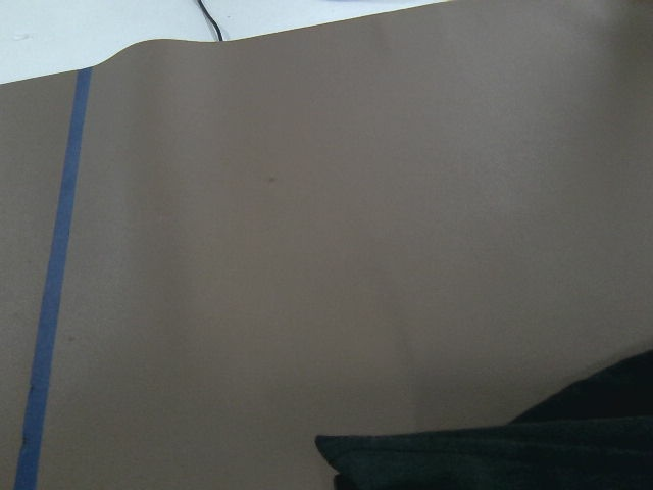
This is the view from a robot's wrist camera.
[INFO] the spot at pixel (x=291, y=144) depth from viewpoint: 27.5 cm
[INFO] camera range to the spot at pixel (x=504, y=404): 20.1 cm
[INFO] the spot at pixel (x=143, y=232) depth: 25.9 cm
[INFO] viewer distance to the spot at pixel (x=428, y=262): 23.4 cm
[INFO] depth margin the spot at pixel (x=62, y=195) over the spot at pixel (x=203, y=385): 5.7 cm
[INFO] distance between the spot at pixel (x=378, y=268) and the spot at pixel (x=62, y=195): 18.9 cm
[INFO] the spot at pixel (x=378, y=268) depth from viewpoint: 23.6 cm
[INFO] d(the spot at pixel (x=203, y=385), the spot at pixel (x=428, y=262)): 12.2 cm
